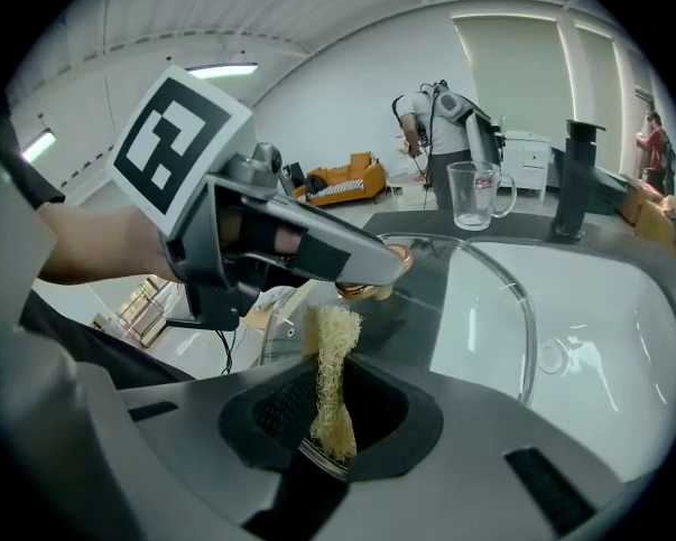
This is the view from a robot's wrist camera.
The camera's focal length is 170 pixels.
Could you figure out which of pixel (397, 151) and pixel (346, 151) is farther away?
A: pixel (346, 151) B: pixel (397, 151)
A: pixel (346, 151)
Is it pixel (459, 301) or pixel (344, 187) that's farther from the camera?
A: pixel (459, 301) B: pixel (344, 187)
B: pixel (344, 187)
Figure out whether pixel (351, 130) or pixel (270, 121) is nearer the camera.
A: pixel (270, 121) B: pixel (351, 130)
B: pixel (351, 130)
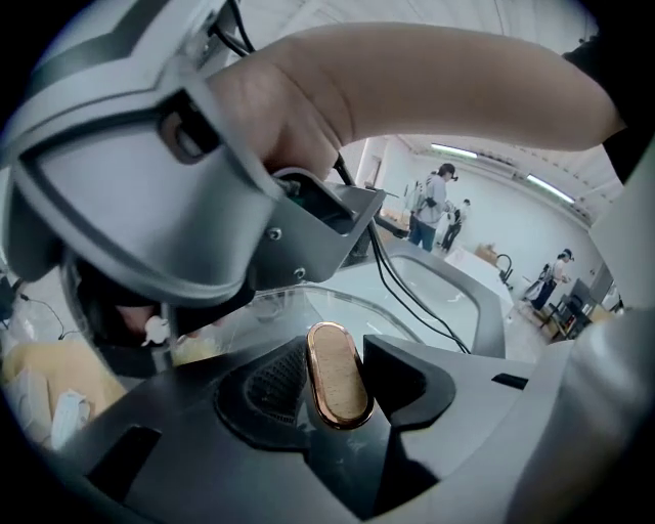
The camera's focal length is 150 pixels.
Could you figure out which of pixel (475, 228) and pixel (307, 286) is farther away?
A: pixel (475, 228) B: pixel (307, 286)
A: pixel (475, 228)
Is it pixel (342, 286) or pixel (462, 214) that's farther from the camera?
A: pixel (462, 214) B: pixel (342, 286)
A: pixel (462, 214)
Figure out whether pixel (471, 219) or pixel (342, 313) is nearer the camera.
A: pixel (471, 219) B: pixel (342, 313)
B: pixel (342, 313)
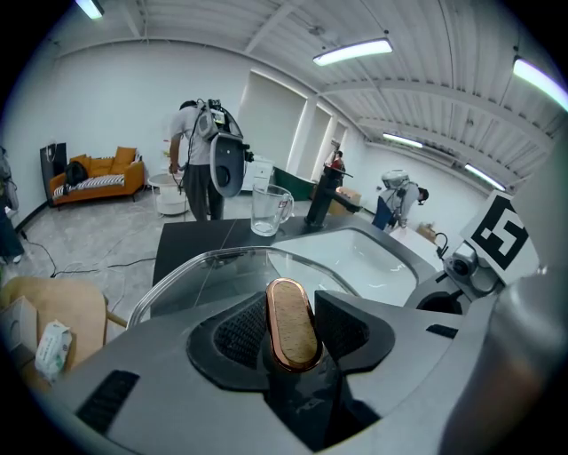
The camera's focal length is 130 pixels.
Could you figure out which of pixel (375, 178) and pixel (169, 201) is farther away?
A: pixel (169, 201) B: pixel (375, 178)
B: pixel (375, 178)
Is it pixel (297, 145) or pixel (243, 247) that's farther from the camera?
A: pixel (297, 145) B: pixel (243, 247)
A: pixel (297, 145)
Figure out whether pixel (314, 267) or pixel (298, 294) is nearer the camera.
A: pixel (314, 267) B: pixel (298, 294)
B: pixel (298, 294)
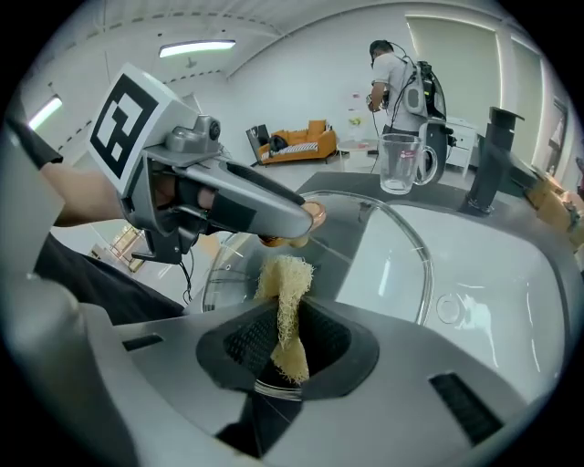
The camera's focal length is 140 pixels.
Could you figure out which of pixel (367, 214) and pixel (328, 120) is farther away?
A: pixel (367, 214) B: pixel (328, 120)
B: pixel (328, 120)
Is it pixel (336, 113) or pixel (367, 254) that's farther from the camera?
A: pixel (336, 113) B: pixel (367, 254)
A: pixel (336, 113)
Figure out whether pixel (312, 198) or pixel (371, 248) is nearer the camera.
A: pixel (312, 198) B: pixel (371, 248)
B: pixel (371, 248)
